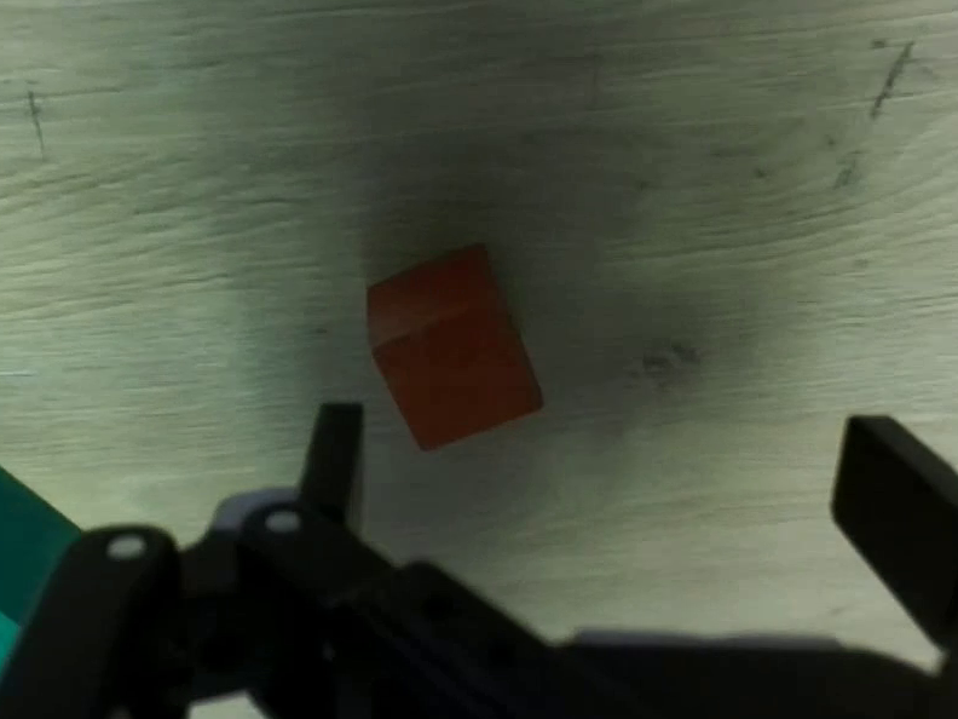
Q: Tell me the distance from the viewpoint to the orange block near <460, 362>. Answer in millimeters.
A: 243 millimetres
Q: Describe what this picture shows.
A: A red block sits on a pale wooden surface between the black fingers of a gripper, with something teal at the lower left edge.
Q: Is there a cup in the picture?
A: No, there isn't.
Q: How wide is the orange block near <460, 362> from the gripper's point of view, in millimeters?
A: 39 millimetres
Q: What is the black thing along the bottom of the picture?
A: Part of a gripper
